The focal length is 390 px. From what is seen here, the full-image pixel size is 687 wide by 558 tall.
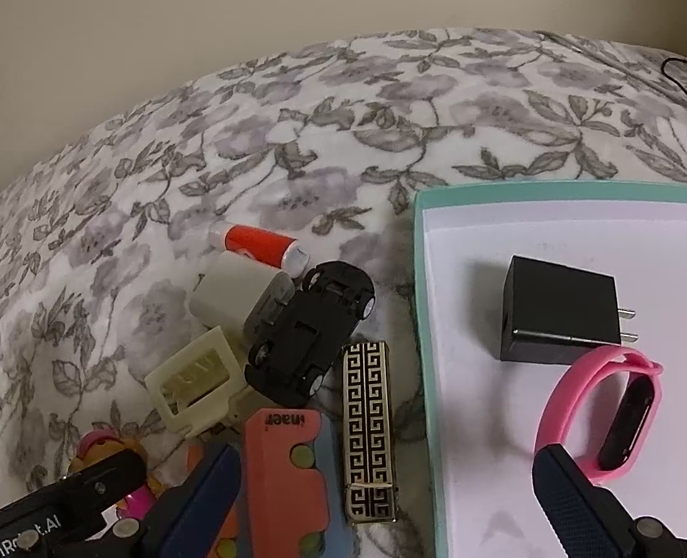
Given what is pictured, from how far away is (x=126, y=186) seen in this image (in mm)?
342

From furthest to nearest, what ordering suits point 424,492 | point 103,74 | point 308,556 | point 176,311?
point 103,74 → point 176,311 → point 424,492 → point 308,556

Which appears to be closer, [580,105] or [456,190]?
[456,190]

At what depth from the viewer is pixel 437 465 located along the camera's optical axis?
0.416ft

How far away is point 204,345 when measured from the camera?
17.5 cm

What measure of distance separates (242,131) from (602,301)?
0.31 m

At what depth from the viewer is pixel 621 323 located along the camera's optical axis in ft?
0.51

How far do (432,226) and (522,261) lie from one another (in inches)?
2.50

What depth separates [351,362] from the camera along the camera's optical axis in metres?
0.17

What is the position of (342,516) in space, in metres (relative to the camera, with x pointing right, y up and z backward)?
(-0.002, -0.094, -0.133)

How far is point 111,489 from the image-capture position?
0.12 m

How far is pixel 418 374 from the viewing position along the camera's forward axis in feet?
0.56

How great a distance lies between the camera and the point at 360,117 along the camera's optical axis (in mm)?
292

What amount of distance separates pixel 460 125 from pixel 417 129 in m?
0.03

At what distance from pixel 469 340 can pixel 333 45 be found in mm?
393

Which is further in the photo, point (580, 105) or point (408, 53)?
point (408, 53)

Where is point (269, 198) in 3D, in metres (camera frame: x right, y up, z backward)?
(-0.052, 0.057, -0.263)

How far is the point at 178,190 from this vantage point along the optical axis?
0.30 m

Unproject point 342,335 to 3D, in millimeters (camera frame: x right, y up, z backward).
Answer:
(0, -25, -169)

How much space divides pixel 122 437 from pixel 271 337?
0.12 meters

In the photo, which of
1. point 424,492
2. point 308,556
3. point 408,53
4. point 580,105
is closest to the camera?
point 308,556

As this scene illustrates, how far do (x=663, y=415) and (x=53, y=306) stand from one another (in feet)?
1.46
